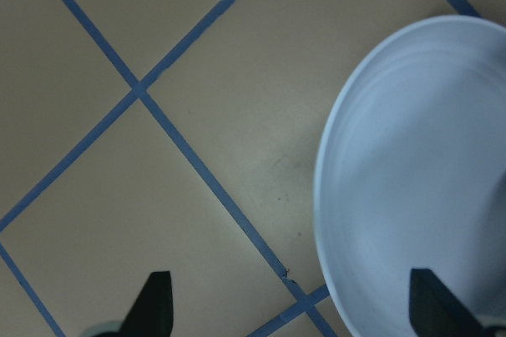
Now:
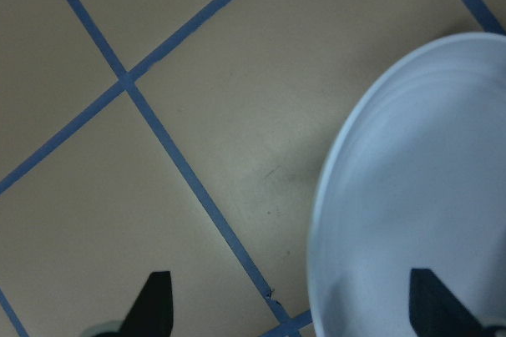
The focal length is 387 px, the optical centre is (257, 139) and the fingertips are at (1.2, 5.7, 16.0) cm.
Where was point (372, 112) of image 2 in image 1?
[360, 93]
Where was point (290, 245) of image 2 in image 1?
[300, 227]
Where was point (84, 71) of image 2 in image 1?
[99, 83]
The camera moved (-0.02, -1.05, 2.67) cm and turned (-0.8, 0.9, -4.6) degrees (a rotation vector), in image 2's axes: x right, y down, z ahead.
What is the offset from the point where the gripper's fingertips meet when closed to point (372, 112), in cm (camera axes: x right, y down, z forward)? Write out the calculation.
In image 1: (360, 93)
Lens distortion: small
Corrected for the turn = (360, 93) rotated by (0.8, -0.9, 4.6) degrees = (357, 96)
Shift in y = 96 - 112 = -16 px
Pixels from centre = 96 - 139 = -43 px
Depth = (focal length * move down - pixels from centre * move ahead) / shift = (387 * (-1.05) - (-43) * 2.67) / (-16) = (-406.35 - (-114.81)) / (-16) = -291.54 / (-16) = 18.2 cm
Right of the camera = (x - centre x) * depth / focal length = (372 - 257) * 18.2 / 387 = 5.4 cm
Down from the camera = (y - centre y) * depth / focal length = (112 - 139) * 18.2 / 387 = -1.3 cm
From the fingertips = (right, down, depth) - fingertips = (5.4, -1.3, 18.2) - (1.2, 5.7, 16.0) = (4.2, -7.0, 2.2) cm
Between the fingers? no
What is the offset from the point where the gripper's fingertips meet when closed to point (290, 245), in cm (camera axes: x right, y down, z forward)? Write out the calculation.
In image 1: (300, 227)
Lens distortion: small
Corrected for the turn = (300, 227) rotated by (0.8, -0.9, 4.6) degrees = (287, 224)
Shift in y = 224 - 245 = -21 px
Pixels from centre = 224 - 139 = 85 px
Depth = (focal length * move down - pixels from centre * move ahead) / shift = (387 * (-1.05) - 85 * 2.67) / (-21) = (-406.35 - 226.95) / (-21) = -633.3 / (-21) = 30.2 cm
Right of the camera = (x - centre x) * depth / focal length = (290 - 257) * 30.2 / 387 = 2.6 cm
Down from the camera = (y - centre y) * depth / focal length = (245 - 139) * 30.2 / 387 = 8.3 cm
From the fingertips = (right, down, depth) - fingertips = (2.6, 8.3, 30.2) - (1.2, 5.7, 16.0) = (1.4, 2.6, 14.2) cm
Between the fingers? no
